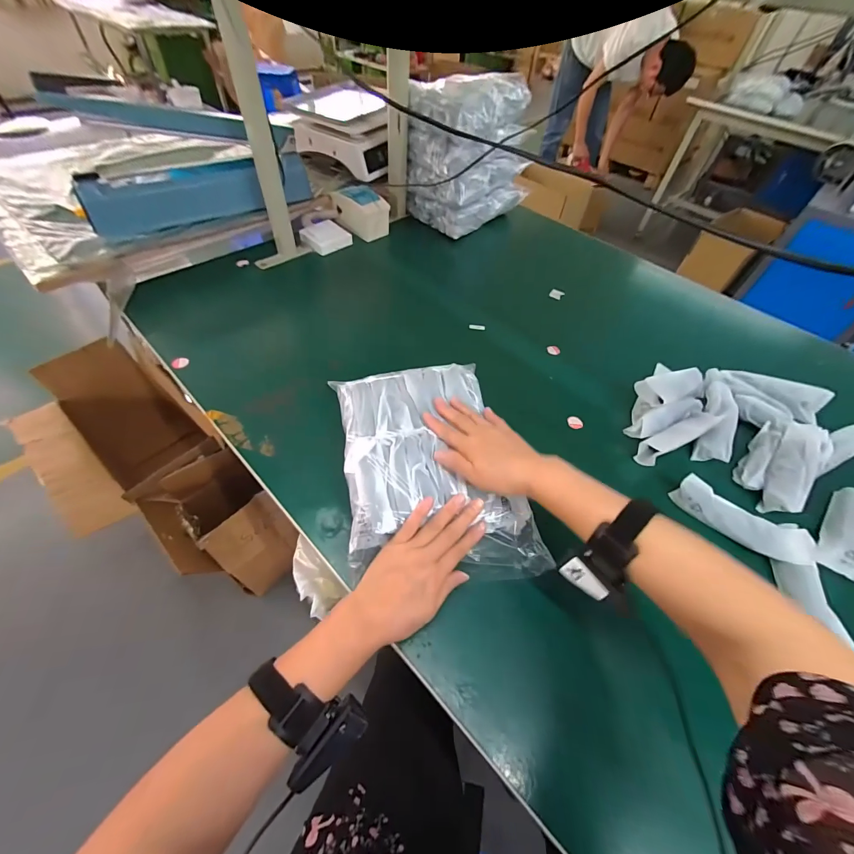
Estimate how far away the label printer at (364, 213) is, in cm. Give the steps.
Endpoints: (334, 205), (390, 205)
True size ≈ 13.2 cm
Apparent size = 390 − 334 = 56 px
Focal length ≈ 360 px
Depth = focal length × true size ÷ apparent size = 360 × 13.2 ÷ 56 = 84.9 cm
